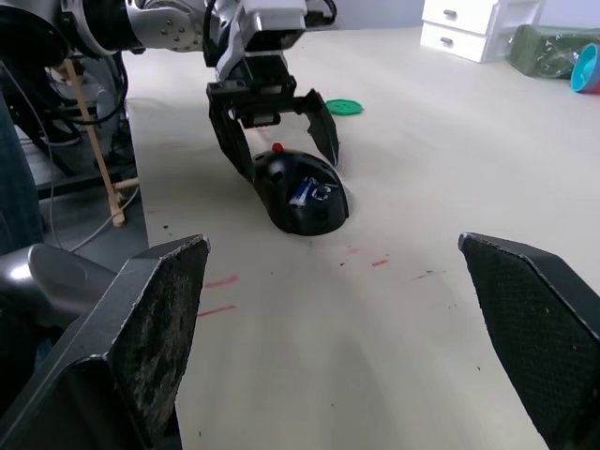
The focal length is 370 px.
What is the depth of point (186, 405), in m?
0.176
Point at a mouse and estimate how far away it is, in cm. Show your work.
Location: (298, 187)
Edges: (266, 208), (334, 171)
Size in the image = √((334 - 266)² + (208 - 171)²) = 77 px
True size ≈ 6.0 cm
Distance = focal length × true size / size in the image = 370 × 6.0 / 77 = 28.8 cm
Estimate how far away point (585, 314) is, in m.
0.061
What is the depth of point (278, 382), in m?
0.184
